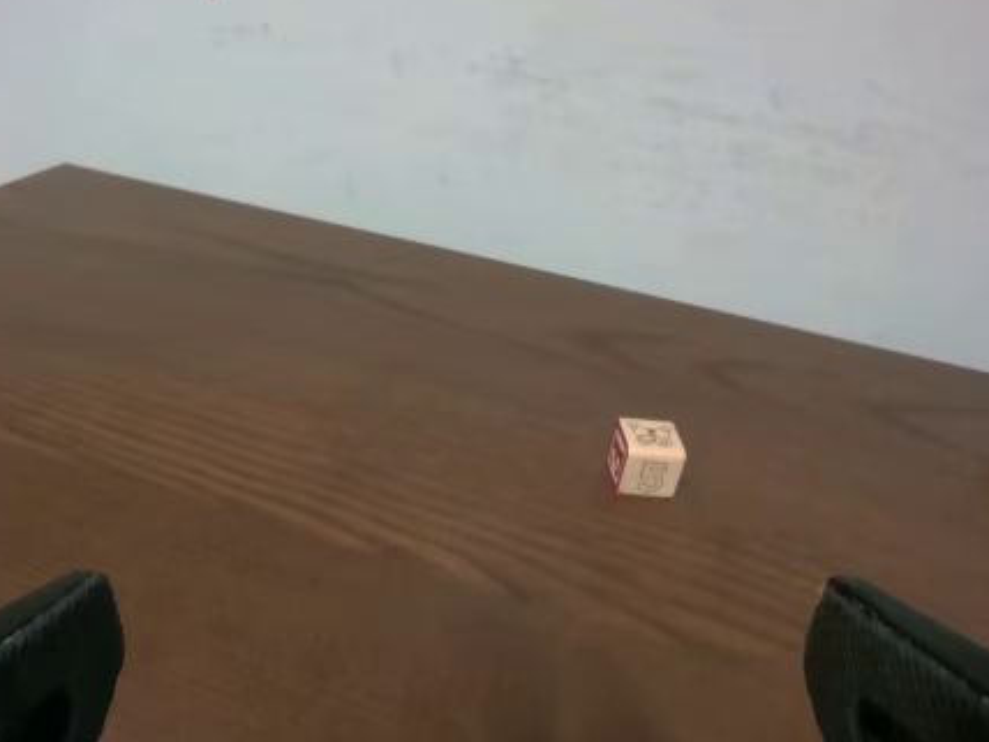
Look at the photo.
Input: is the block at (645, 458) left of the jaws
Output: No
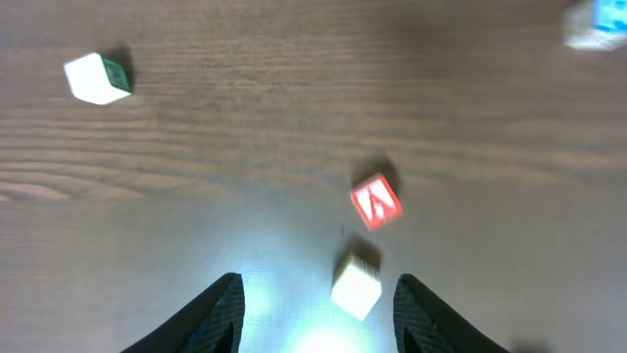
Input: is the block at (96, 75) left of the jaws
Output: Yes
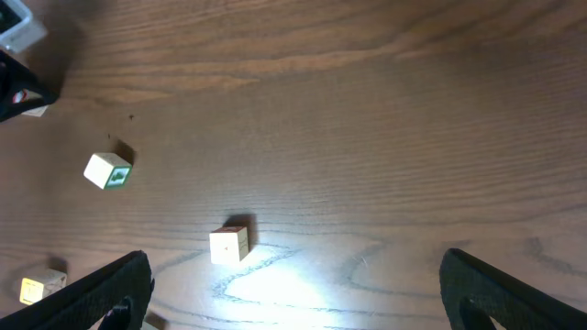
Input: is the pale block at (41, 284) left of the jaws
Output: Yes
